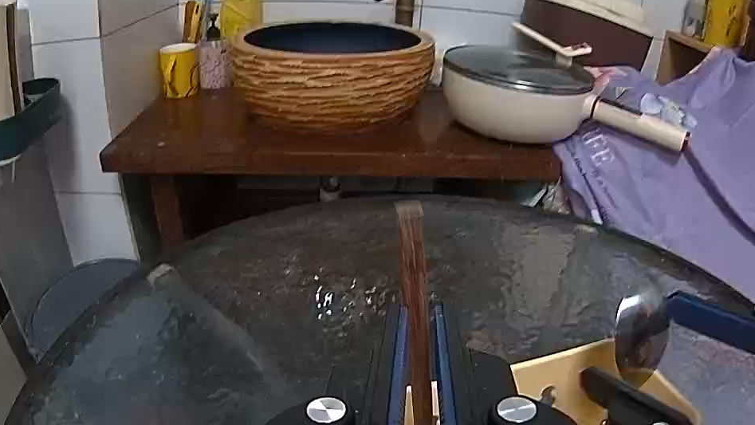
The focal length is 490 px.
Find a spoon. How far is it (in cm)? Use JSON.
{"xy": [642, 332], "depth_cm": 19.3}
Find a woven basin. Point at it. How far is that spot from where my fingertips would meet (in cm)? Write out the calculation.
Where the fingertips would meet: pixel (422, 317), depth ~ 13.1 cm
Woven basin: pixel (333, 76), depth ~ 73.1 cm
Ahead = object depth - fingertip depth = 73.1 - 13.1 = 60.0 cm
Right of the fingertips ~ -13.8 cm
Down from the fingertips ~ -20.8 cm
Straight-line distance = sqrt(ahead**2 + right**2 + down**2) = sqrt(60.0**2 + (-13.8)**2 + (-20.8)**2) = 65.0 cm
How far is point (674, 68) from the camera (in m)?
1.213
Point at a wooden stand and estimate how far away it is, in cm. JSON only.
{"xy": [265, 140], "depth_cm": 78.3}
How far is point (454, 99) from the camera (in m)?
0.845
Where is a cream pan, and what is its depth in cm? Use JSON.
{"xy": [517, 100], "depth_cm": 77.3}
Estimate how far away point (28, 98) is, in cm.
56.4
